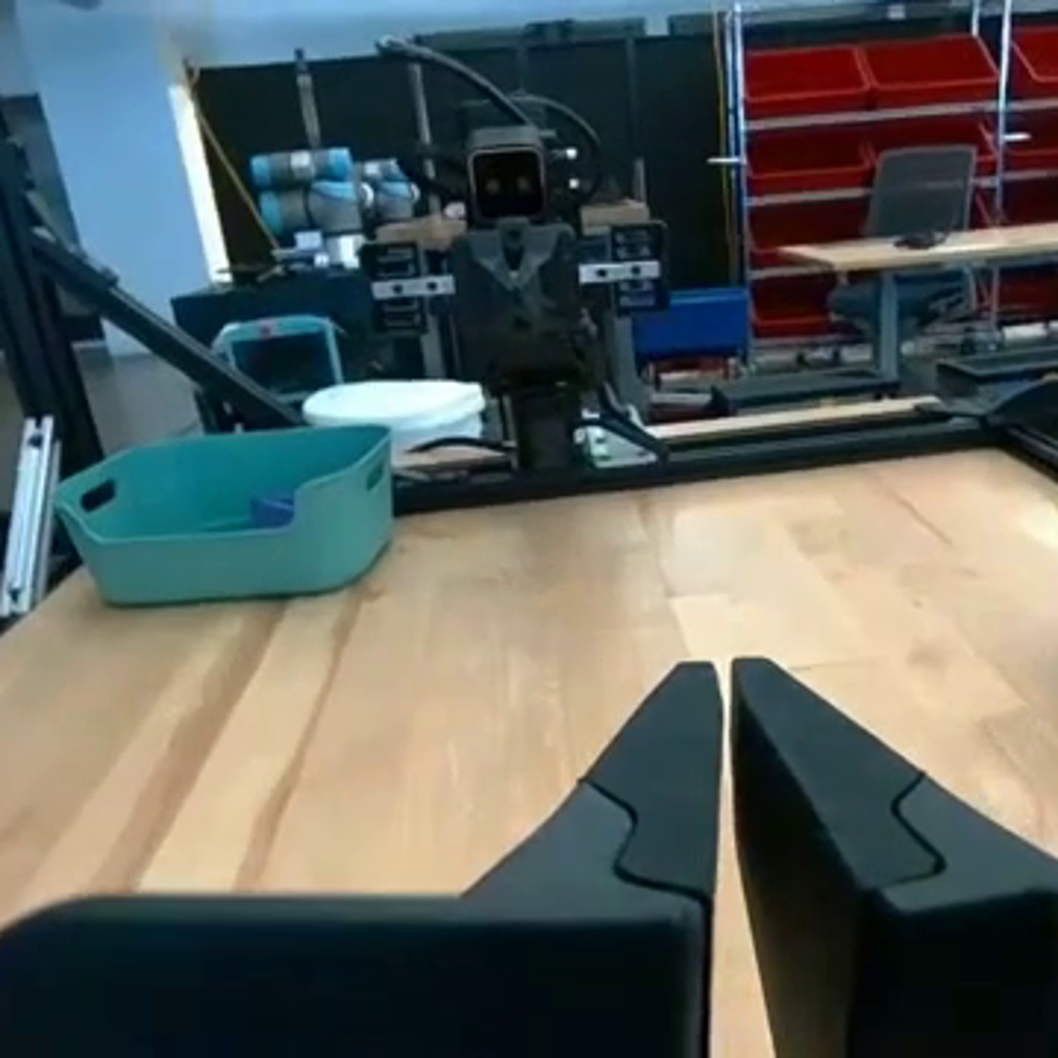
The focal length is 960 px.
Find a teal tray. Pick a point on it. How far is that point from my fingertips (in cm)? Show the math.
Where the fingertips would meet: at (720, 698), depth: about 10.9 cm
Teal tray: at (157, 509), depth: about 68.3 cm
Forward = object depth - fingertip depth = 68.3 - 10.9 = 57.4 cm
Right of the fingertips: about -34.7 cm
Down from the fingertips: about -3.7 cm
Total distance = sqrt(forward^2 + right^2 + down^2) = sqrt(57.4^2 + (-34.7)^2 + (-3.7)^2) = 67.2 cm
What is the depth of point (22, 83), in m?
4.09
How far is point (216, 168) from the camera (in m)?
3.64
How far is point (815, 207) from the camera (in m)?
3.58
